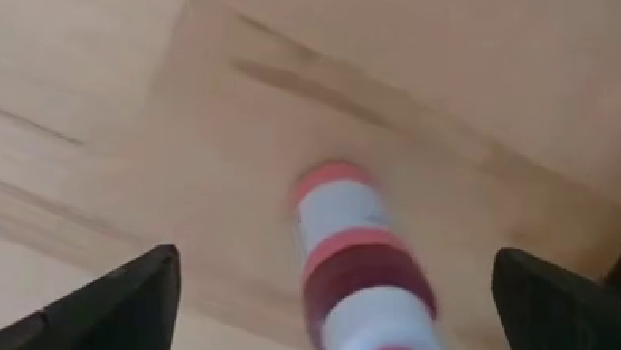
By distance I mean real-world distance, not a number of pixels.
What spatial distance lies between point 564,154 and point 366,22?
0.096 m

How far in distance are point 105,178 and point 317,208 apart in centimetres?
8.2

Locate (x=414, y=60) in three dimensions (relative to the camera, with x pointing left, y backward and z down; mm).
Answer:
(-37, -187, -41)

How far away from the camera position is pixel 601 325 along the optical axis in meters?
0.071

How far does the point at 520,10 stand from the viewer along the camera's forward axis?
0.184m

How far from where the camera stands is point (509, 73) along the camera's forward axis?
191mm

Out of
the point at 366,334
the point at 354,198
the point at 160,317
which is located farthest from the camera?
the point at 354,198

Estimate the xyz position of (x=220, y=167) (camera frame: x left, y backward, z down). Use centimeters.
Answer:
(3.4, -19.3, -0.3)

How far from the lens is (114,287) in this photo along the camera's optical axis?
0.256 ft

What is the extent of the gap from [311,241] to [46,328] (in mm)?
98

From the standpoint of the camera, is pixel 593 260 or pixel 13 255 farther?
pixel 593 260

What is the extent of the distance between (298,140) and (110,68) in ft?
0.235

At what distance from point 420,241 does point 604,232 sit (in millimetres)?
79

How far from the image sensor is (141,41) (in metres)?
0.176

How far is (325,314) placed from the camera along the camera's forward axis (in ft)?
0.416

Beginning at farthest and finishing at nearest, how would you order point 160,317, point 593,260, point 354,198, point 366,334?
point 593,260 → point 354,198 → point 366,334 → point 160,317

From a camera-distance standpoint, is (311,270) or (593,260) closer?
(311,270)

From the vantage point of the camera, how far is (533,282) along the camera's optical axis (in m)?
0.088

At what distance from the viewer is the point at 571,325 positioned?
0.077m

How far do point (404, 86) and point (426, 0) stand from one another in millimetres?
30

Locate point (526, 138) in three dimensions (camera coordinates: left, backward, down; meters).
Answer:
(-0.084, -0.201, -0.014)

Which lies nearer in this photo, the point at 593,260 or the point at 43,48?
the point at 43,48

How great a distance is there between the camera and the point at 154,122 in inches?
7.29
